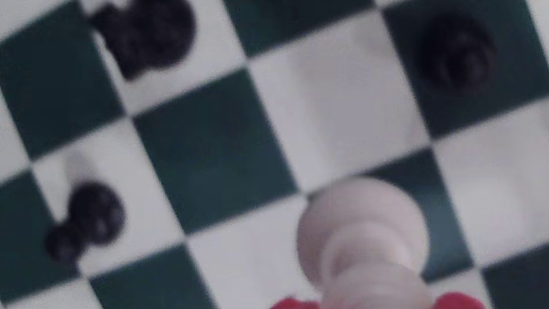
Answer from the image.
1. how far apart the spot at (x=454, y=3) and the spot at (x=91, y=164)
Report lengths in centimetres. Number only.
11.3
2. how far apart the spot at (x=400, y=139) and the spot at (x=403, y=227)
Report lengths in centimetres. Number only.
6.3
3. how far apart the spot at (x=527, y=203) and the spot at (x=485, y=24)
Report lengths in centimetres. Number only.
5.2
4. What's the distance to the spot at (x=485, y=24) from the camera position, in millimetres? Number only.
185
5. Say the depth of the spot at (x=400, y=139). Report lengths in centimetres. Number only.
19.7
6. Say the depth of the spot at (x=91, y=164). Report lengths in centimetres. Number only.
21.2
